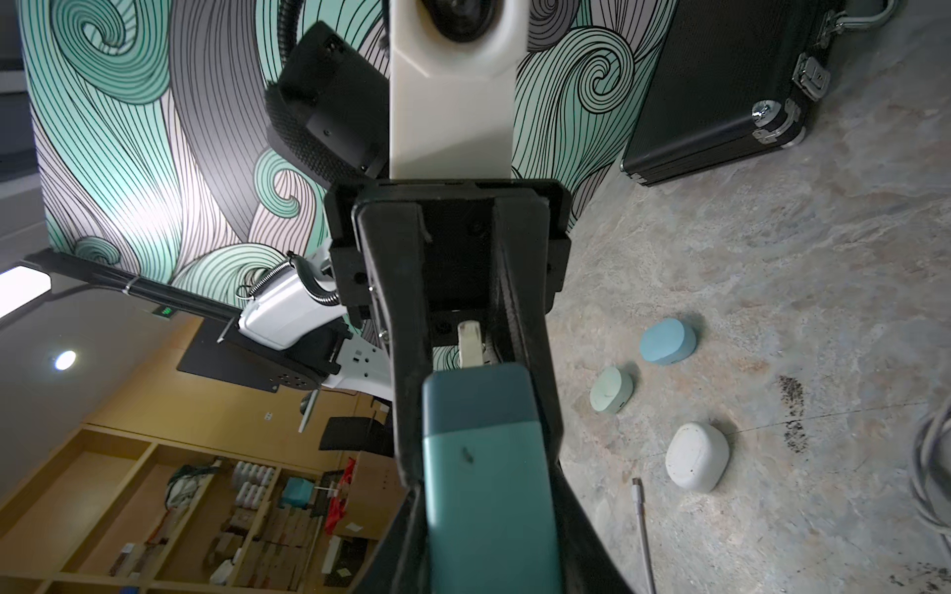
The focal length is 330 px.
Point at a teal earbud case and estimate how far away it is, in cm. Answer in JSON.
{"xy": [482, 464], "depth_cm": 7.0}
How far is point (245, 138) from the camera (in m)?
0.609
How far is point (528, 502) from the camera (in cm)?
6.8
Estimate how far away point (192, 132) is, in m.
0.599
